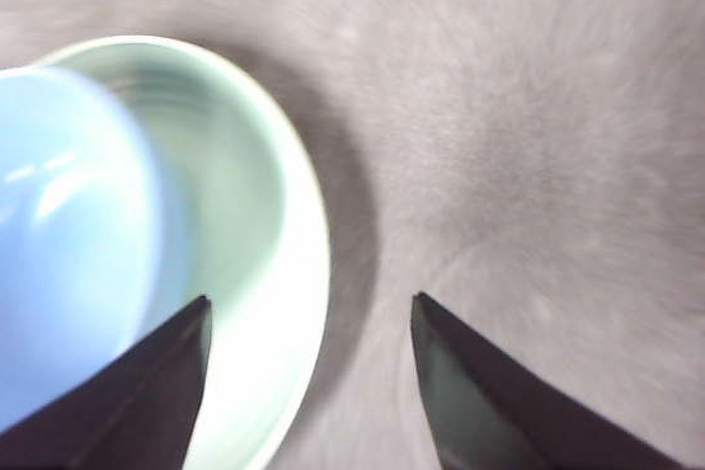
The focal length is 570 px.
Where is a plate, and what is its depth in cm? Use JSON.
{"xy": [261, 241], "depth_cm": 23.1}
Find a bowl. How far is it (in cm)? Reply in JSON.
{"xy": [13, 241], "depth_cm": 25.5}
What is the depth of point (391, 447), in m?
0.199
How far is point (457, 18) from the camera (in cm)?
22.0
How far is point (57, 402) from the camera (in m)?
0.081
